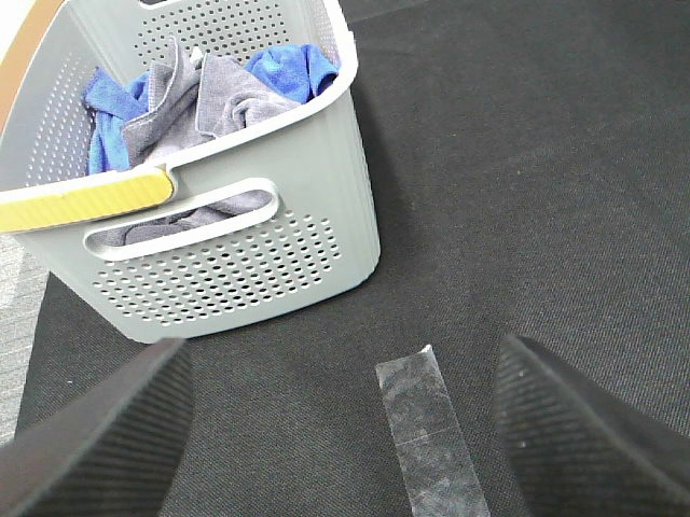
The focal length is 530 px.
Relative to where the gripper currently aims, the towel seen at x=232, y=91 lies 9.3 centimetres left and 2.4 centimetres up.
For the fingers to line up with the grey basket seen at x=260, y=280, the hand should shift 5.7 centimetres left.
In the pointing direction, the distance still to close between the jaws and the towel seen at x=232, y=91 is 38.9 centimetres.
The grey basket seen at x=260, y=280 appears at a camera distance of 38.9 centimetres.
